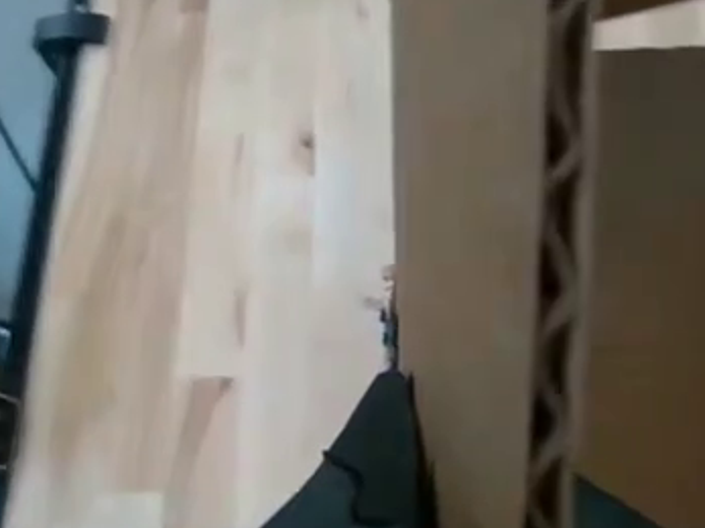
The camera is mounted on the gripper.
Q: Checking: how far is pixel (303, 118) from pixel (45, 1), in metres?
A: 1.357 m
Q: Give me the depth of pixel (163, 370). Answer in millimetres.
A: 428 mm
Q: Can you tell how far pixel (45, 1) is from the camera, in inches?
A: 61.7 in
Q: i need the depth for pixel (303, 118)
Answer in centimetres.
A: 50.2 cm
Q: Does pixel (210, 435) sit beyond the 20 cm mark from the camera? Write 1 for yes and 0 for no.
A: 1
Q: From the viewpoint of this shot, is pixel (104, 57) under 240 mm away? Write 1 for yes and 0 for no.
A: 0
